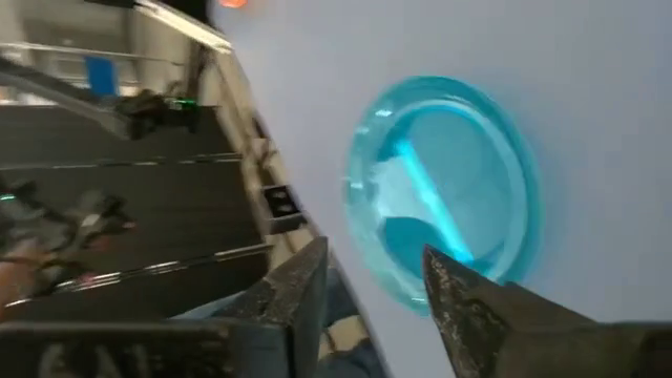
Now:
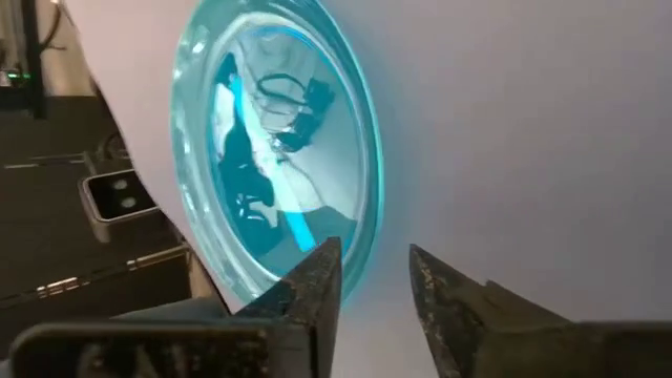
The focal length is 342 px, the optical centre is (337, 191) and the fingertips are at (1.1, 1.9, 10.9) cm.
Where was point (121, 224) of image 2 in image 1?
[280, 222]
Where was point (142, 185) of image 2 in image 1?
[290, 196]
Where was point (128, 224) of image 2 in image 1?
[285, 223]
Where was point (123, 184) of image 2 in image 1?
[283, 194]
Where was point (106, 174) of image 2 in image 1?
[272, 186]
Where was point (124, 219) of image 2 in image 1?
[283, 219]
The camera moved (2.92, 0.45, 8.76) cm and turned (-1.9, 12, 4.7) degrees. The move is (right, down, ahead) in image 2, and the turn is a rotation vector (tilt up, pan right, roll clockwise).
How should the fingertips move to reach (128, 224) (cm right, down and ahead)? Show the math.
Same point in image 1: (285, 223)
Lens distortion: small
Without the rotation = (285, 223) rotated by (1.9, -12, -4.7) degrees = (211, 220)
Disparity in x = 211 - 128 = 83 px
Pixels from centre = 211 - 337 = -126 px
Depth = (focal length × move right - pixels from centre × move ahead) / disparity = (342 × 2.92 - (-126) × 8.76) / 83 = (998.64 - (-1103.76)) / 83 = 2102.4 / 83 = 25.3 cm
Right of the camera ≈ -15.6 cm
Down from the camera ≈ 2.5 cm
Offset = (right, down, depth) - fingertips = (-15.6, 2.5, 25.3) - (1.1, 1.9, 10.9) = (-16.7, 0.6, 14.4) cm
Would the fingertips close on that exact spot? no
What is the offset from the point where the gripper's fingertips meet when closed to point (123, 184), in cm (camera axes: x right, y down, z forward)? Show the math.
Same point in image 1: (283, 194)
Lens distortion: small
Without the rotation = (283, 194) rotated by (1.9, -12, -4.7) degrees = (206, 190)
Disparity in x = 206 - 123 = 83 px
Pixels from centre = 206 - 337 = -131 px
Depth = (focal length × move right - pixels from centre × move ahead) / disparity = (342 × 2.92 - (-131) × 8.76) / 83 = (998.64 - (-1147.56)) / 83 = 2146.2 / 83 = 25.9 cm
Right of the camera ≈ -16.4 cm
Down from the camera ≈ -0.5 cm
Offset = (right, down, depth) - fingertips = (-16.4, -0.5, 25.9) - (1.1, 1.9, 10.9) = (-17.5, -2.4, 15.0) cm
Would the fingertips close on that exact spot? no
